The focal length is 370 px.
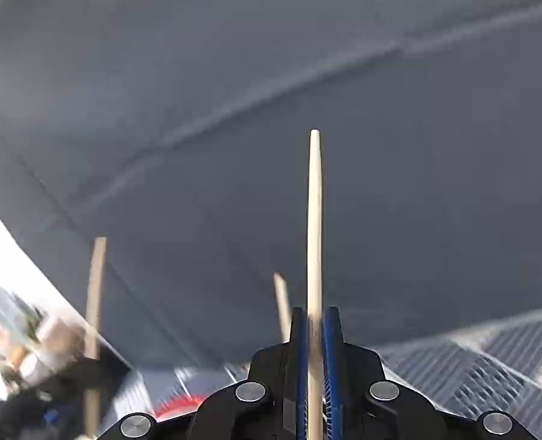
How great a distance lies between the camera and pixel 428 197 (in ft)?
0.897

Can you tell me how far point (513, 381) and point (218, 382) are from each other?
38.7 cm

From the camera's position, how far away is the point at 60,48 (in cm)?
27.4

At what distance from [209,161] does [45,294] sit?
1.539ft

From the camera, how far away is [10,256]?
524 millimetres

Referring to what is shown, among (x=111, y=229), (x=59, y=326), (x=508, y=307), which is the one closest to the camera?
(x=508, y=307)

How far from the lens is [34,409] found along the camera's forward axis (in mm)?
144

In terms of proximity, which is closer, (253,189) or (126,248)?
(253,189)

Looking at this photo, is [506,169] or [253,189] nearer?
[506,169]

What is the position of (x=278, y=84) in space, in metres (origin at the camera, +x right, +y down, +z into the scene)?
(0.004, -0.097, 0.252)

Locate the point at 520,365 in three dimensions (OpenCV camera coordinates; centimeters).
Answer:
(25.1, 15.0, 29.1)

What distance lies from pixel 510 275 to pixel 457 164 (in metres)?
0.139

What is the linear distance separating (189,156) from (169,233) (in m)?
0.097

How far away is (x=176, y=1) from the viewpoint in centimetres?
23.1

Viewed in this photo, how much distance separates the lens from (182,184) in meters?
0.326

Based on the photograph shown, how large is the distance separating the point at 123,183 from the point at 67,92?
108 mm

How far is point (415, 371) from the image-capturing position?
35.9cm

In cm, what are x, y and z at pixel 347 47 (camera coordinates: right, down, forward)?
(4.9, -11.6, 22.4)

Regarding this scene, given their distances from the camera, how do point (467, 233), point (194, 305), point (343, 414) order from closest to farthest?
point (343, 414)
point (467, 233)
point (194, 305)

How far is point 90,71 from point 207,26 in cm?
12.2

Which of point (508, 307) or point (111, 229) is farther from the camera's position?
point (111, 229)

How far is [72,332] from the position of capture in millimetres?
558

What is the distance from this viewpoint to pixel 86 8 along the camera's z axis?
0.248 meters
